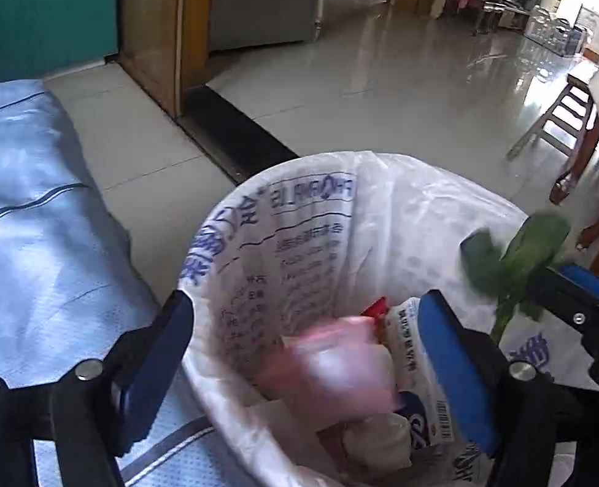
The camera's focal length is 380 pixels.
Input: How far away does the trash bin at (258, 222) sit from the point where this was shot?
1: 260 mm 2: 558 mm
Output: 1: 260 mm
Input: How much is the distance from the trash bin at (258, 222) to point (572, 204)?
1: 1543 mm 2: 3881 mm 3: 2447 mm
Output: 1: 1543 mm
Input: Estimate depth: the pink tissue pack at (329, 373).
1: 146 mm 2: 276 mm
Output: 2: 276 mm
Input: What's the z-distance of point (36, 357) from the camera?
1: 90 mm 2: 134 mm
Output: 2: 134 mm
